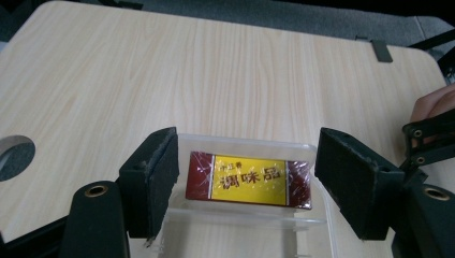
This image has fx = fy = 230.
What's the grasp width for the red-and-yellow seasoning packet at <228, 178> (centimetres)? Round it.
2 cm
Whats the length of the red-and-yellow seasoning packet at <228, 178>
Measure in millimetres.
49 mm
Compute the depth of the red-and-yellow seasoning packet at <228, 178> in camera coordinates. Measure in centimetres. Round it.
9 cm
